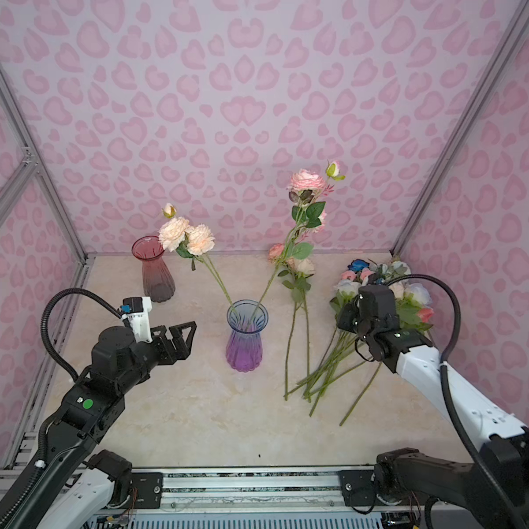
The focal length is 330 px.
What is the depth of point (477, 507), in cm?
43.8
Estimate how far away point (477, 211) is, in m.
0.891
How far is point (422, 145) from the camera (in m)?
0.951
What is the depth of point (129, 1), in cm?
72.3
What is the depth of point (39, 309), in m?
0.989
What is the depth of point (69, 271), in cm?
120.2
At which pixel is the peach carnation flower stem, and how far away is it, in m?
(192, 242), 0.708 m
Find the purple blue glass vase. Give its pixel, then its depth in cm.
(248, 318), 82.7 cm
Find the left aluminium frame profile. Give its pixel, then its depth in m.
(32, 168), 0.907 m
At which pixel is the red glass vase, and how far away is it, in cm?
(158, 282), 103.5 cm
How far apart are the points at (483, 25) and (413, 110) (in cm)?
20.0
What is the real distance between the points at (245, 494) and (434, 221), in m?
0.974
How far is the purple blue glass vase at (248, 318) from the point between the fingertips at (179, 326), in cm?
18.8
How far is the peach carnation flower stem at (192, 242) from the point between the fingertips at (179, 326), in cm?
18.6
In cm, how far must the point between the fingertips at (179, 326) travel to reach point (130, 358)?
19.2
